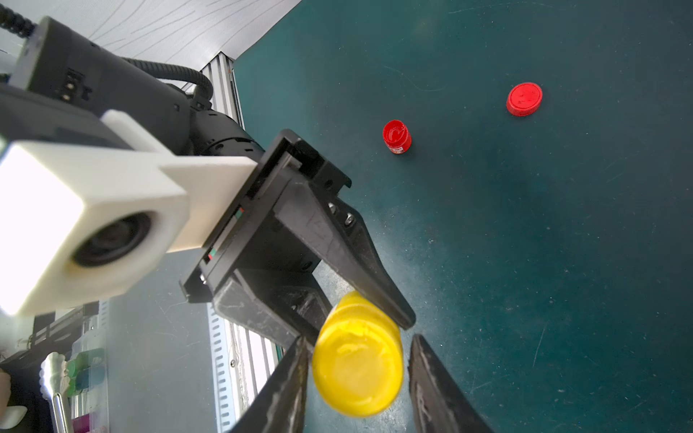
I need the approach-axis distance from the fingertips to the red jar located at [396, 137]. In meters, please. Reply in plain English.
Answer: Along where the gripper points, the separation between its tips and the red jar located at [396, 137] is 0.259 meters.
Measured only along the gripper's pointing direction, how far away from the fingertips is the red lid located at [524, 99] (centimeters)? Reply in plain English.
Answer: Measured along the approach axis, the fingertips are short of the red lid located at [524, 99] by 24.3 centimeters.
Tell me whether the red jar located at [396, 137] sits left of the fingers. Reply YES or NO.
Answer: NO
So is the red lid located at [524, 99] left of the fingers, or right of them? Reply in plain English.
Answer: Horizontally, the red lid located at [524, 99] is offset from the gripper to the right.
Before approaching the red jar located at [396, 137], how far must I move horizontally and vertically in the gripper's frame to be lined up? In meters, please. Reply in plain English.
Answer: In the gripper's own frame, pointing the fingers straight at the red jar located at [396, 137] calls for a shift of 0.054 meters right and 0.028 meters up.
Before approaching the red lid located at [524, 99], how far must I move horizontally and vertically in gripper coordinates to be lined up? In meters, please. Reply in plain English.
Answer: The sideways and vertical offset from the gripper's axis to the red lid located at [524, 99] is 0.196 meters right and 0.071 meters up.
